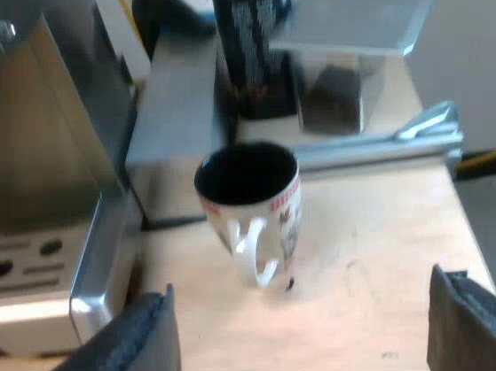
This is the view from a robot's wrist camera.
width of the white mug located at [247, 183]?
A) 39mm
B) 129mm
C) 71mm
C
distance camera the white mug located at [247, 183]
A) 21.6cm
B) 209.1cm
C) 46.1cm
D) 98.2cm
C
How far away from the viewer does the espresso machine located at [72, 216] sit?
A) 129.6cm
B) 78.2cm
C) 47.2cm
C
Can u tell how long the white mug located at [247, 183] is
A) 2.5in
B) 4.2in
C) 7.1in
B
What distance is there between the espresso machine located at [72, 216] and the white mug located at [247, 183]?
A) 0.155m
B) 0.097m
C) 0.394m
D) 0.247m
A
